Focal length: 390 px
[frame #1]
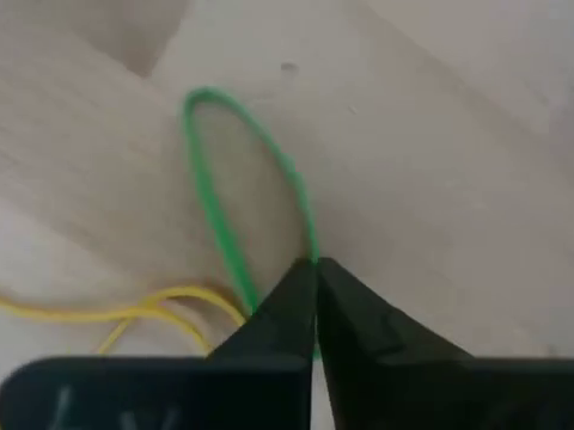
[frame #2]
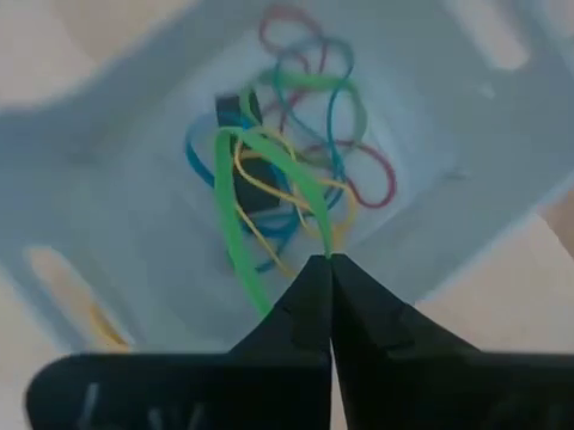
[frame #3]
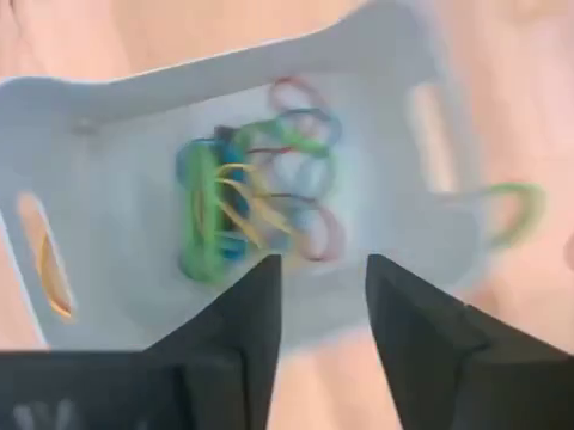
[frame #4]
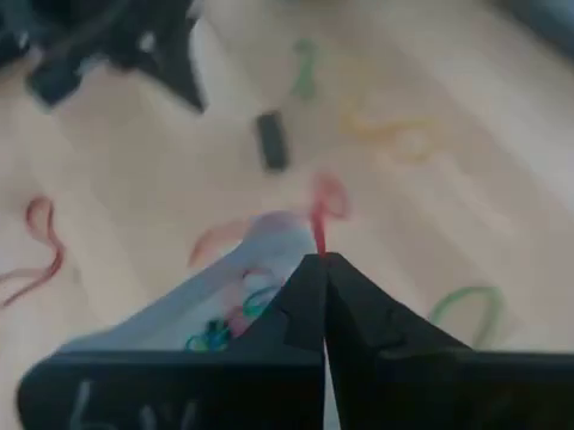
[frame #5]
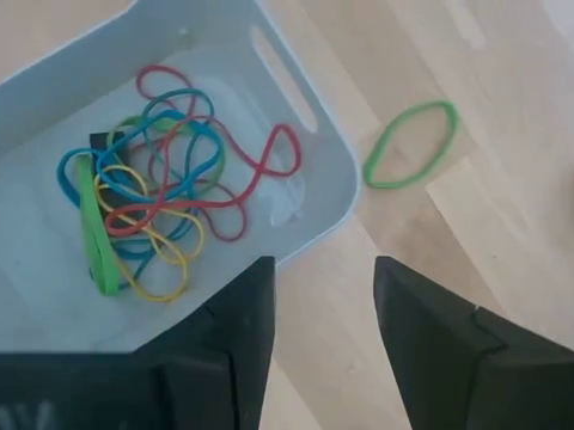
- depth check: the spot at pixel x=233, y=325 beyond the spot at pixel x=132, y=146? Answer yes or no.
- no
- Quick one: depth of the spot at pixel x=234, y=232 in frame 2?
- 7.8 in
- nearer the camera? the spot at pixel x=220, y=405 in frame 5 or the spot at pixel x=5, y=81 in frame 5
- the spot at pixel x=220, y=405 in frame 5
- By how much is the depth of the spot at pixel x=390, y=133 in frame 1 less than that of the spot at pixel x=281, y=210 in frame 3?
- 5.4 in
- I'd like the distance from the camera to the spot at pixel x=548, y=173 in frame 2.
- 5.6 in
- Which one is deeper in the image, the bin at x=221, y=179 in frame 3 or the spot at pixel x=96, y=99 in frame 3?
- the bin at x=221, y=179 in frame 3
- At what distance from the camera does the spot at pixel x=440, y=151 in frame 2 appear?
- 8.2 in
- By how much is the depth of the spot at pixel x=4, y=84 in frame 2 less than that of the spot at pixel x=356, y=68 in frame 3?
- 1.9 in
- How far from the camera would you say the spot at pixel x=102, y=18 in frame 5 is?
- 9.0 in
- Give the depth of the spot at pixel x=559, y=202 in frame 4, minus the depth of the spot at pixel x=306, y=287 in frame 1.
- 9.1 in
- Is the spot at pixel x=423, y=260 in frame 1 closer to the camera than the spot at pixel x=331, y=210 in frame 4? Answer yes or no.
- yes
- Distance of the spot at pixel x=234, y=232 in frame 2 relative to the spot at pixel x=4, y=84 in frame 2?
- 5.4 in
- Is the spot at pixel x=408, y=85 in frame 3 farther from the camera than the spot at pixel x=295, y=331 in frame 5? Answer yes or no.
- no
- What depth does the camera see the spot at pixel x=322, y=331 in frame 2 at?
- 2.6 in
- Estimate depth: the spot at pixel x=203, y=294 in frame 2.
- 7.9 in
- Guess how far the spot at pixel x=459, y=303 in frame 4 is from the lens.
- 11.8 in
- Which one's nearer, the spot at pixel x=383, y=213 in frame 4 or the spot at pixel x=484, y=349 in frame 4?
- the spot at pixel x=484, y=349 in frame 4
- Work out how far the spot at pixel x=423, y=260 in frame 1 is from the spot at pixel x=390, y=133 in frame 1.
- 1.5 in
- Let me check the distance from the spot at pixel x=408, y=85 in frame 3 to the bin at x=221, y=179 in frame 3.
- 4.4 in
